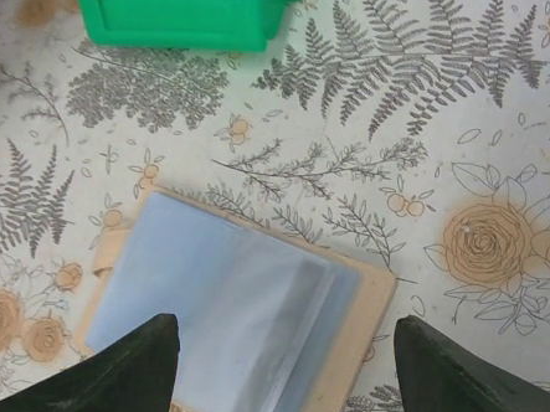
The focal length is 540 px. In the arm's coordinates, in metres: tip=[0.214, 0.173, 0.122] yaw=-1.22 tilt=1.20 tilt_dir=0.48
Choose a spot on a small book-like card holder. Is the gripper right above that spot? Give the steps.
Small book-like card holder: at (207, 268)
Spot straight below the gripper: (364, 369)
Offset right in the image ≈ -0.080 m
Offset up in the image ≈ 0.055 m
Image right, in the arm's axes = (cos(yaw), sin(yaw)) = (cos(-1.22), sin(-1.22)) = (0.344, -0.939)
Image up, in the arm's axes = (-sin(yaw), cos(yaw)) = (0.939, 0.344)
Move = offset right × image right + offset up × image up = -0.080 × (0.344, -0.939) + 0.055 × (0.939, 0.344) = (0.024, 0.094) m
New position = tip + move = (0.214, 0.173) + (0.024, 0.094) = (0.238, 0.267) m
Length of the move = √(0.024² + 0.094²) = 0.097 m
Lined up (within 0.02 m)? 0.097 ≥ 0.02, so no
